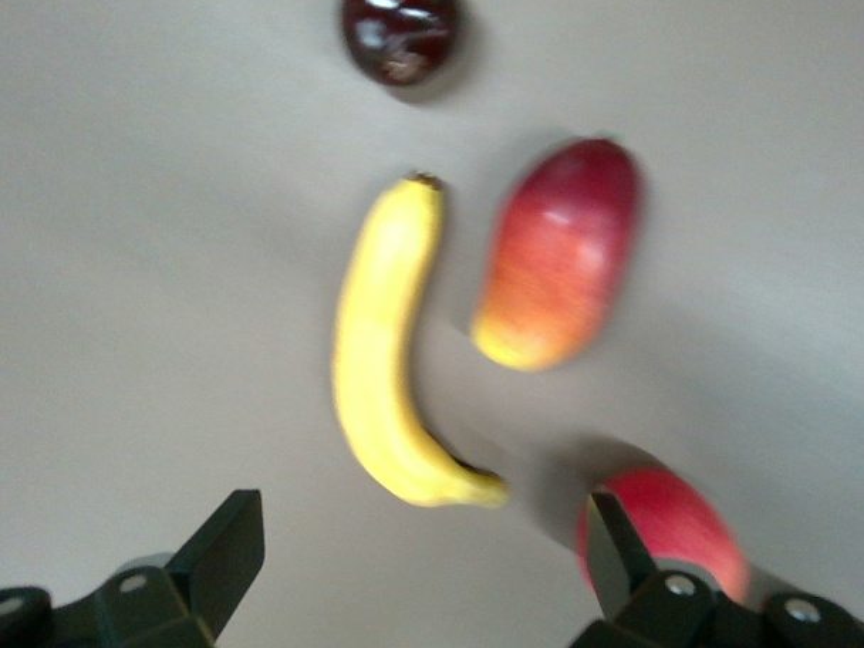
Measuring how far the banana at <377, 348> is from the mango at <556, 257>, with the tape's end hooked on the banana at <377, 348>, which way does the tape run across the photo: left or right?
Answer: Right
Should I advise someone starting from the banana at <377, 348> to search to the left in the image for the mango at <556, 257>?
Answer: No
